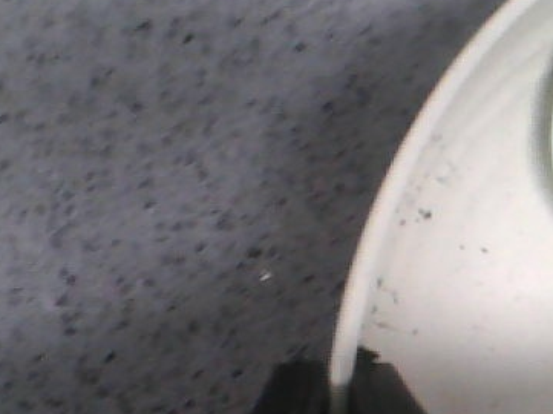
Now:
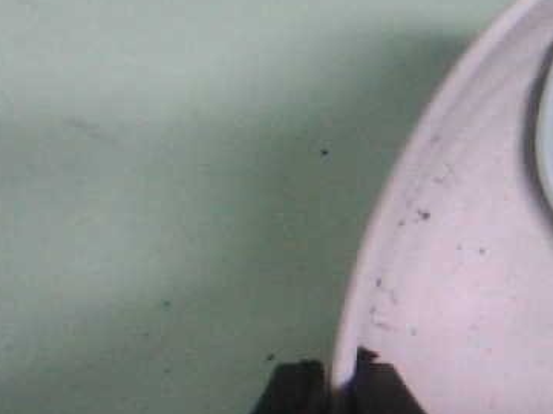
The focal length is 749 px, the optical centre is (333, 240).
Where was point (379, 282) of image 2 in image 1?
moved
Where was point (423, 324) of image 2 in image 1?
moved
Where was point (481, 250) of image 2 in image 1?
moved
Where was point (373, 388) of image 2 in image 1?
on the gripper
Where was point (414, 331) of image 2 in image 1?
moved
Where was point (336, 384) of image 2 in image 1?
on the gripper
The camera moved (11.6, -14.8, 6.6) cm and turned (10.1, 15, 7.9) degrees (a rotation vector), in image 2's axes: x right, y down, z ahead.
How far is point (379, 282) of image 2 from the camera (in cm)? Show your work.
In image 1: it moved, so can't triangulate
Depth ≈ 14.9 cm
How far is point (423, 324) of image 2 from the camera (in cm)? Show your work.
In image 1: it moved, so can't triangulate
Depth ≈ 15.4 cm
